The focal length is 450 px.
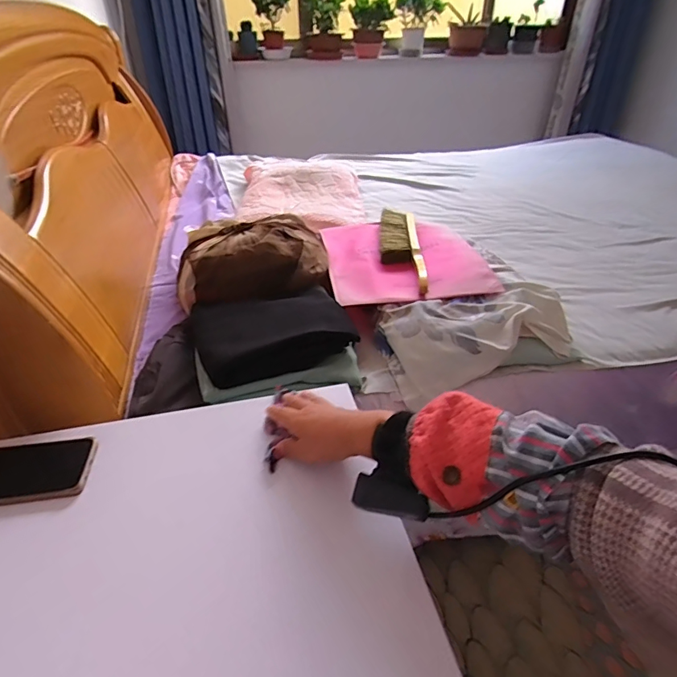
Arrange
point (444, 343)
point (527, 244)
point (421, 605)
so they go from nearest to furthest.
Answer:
point (421, 605), point (444, 343), point (527, 244)

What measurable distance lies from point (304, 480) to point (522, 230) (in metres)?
1.22

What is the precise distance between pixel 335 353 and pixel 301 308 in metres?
0.10

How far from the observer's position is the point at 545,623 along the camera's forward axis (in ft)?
3.02

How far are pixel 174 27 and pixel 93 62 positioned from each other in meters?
0.93

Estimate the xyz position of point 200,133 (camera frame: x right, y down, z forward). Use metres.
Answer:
(-0.680, -1.011, 2.239)

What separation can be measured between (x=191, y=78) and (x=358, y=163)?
0.88 metres

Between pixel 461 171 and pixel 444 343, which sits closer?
pixel 444 343

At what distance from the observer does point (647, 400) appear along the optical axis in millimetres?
894

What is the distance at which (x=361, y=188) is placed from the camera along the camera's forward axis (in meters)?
1.63

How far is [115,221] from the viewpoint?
99.4 centimetres

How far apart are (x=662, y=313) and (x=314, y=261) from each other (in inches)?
31.36

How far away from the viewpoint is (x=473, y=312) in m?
0.85

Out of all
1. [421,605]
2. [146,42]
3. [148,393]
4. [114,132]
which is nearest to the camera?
[421,605]

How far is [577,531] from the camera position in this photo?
0.33 meters

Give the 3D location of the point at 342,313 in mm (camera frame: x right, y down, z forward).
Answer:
(8, -45, 820)

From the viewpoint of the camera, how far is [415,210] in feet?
5.13

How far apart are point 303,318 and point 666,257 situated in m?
1.16

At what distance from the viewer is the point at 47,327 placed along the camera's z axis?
0.55 metres

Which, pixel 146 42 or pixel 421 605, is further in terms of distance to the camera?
pixel 146 42

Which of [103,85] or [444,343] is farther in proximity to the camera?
[103,85]

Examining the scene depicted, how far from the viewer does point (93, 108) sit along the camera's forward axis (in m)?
1.18

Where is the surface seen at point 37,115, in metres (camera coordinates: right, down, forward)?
(-0.569, -0.421, 0.858)
